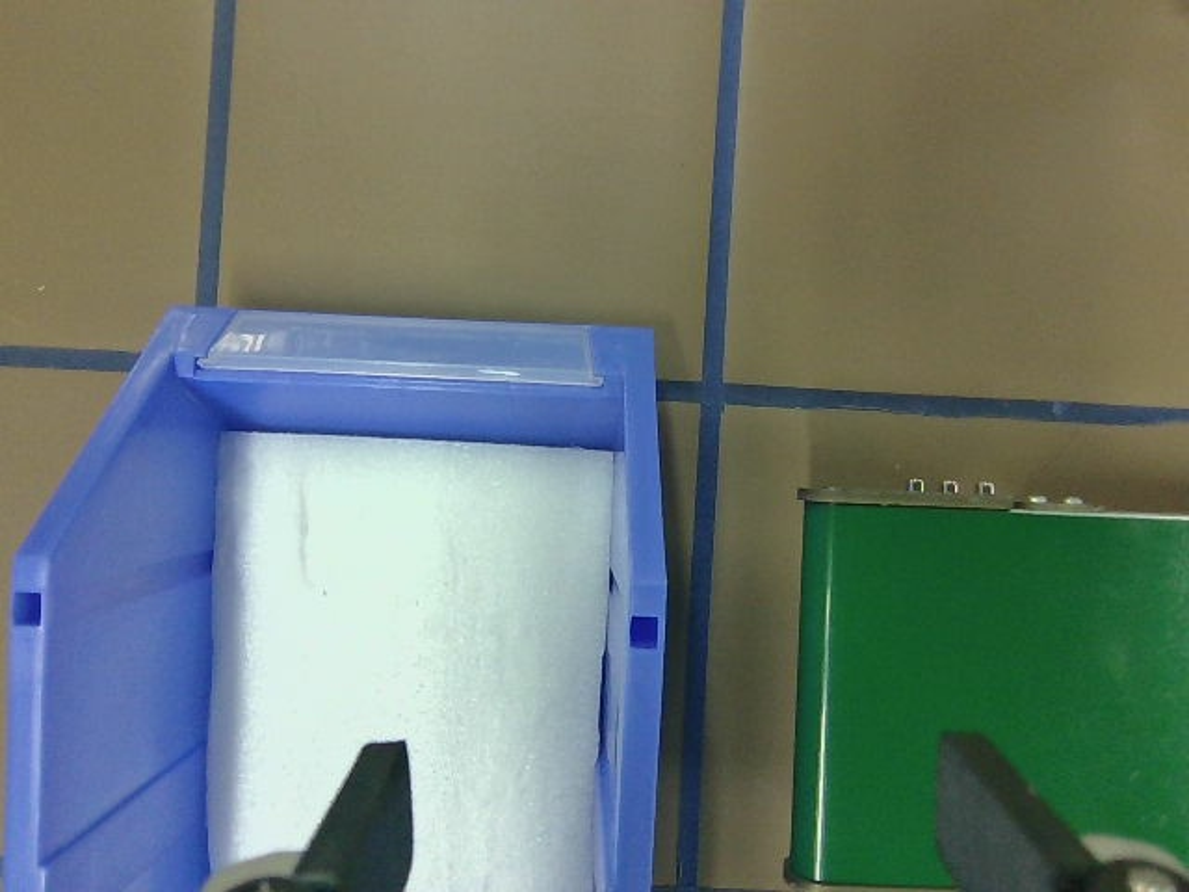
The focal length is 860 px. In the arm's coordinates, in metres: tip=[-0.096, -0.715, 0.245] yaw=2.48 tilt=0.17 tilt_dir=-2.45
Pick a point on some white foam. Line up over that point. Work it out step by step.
White foam: pixel (411, 586)
Where the gripper would land: (629, 650)
Offset right in the image ≈ -0.088 m
Offset up in the image ≈ 0.011 m
Image right, in the arm's axes = (cos(yaw), sin(yaw)) = (cos(2.48), sin(2.48)) = (-0.789, 0.614)
Image up, in the arm's axes = (-sin(yaw), cos(yaw)) = (-0.614, -0.789)
Move = offset right × image right + offset up × image up = -0.088 × (-0.789, 0.614) + 0.011 × (-0.614, -0.789) = (0.063, -0.063) m
Target = tip + move = (-0.096, -0.715) + (0.063, -0.063) = (-0.033, -0.778) m
Length of the move = √(0.063² + (-0.063)²) = 0.089 m
Lined up already (within 0.02 m)? 0.089 ≥ 0.02, so no
